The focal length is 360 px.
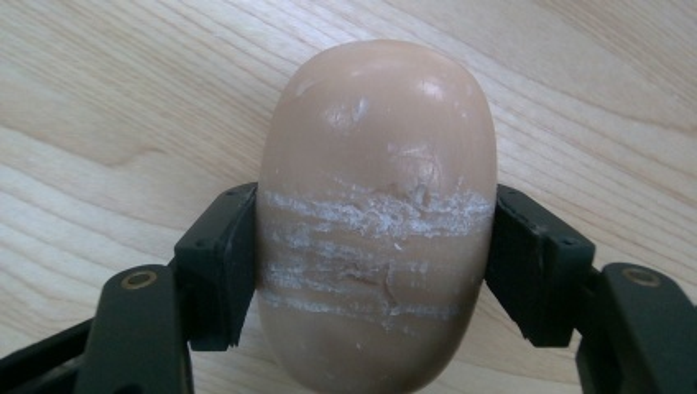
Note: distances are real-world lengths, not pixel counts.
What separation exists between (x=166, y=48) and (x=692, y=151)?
0.18 m

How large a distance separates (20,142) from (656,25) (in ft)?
0.68

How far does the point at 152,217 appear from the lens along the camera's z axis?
0.12m

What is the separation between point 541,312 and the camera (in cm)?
7.0

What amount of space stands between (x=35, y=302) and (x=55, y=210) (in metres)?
0.04

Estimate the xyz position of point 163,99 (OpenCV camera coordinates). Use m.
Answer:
(-0.059, -0.031, 0.114)

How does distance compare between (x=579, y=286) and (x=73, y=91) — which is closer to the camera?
(x=579, y=286)

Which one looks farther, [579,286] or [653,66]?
[653,66]

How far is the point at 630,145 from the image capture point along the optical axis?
0.12 meters

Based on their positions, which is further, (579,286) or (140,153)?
(140,153)

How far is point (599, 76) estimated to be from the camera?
11.5 centimetres

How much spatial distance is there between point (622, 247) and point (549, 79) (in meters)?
0.07

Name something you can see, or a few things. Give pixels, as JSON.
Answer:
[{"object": "tan oval soap bar", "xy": [378, 214]}]

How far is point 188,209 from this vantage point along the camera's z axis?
0.12 m

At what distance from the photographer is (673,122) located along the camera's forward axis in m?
0.12

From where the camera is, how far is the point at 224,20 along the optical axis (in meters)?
0.11

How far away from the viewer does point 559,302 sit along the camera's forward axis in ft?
0.23

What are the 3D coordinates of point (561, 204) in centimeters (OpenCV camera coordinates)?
(7.4, 0.3, 12.4)
